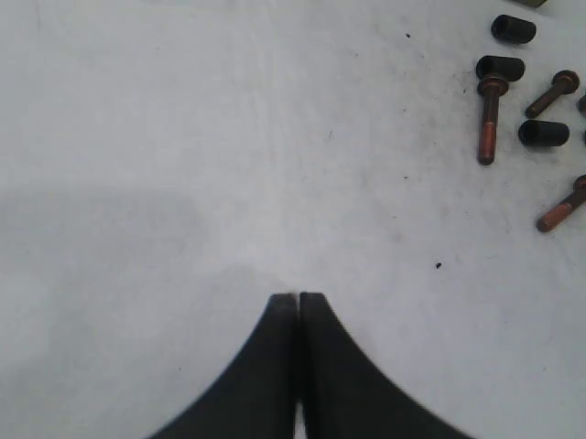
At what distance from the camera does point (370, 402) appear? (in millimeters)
Roughly 69 millimeters.
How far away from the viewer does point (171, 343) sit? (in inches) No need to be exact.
7 inches or so.
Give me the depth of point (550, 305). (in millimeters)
Point (550, 305) sits about 262 millimeters away.
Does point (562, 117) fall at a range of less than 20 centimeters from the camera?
nope
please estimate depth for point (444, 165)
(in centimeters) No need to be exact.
I'd say 27 centimeters.
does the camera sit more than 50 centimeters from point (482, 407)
nope
